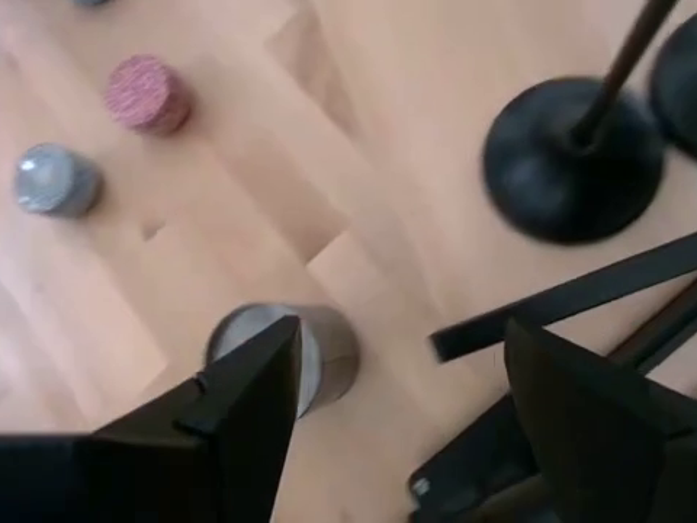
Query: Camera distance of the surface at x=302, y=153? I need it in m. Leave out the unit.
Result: 0.385
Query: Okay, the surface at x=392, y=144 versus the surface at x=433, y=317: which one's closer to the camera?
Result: surface at x=392, y=144
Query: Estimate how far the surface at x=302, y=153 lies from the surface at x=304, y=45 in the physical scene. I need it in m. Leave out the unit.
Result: 0.094
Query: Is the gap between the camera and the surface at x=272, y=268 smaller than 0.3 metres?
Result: No
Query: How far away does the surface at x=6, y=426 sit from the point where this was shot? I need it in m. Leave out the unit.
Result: 0.434
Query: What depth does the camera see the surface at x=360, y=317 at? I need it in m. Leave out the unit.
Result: 0.355
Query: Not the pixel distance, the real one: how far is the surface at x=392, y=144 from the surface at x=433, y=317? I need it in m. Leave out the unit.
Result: 0.164
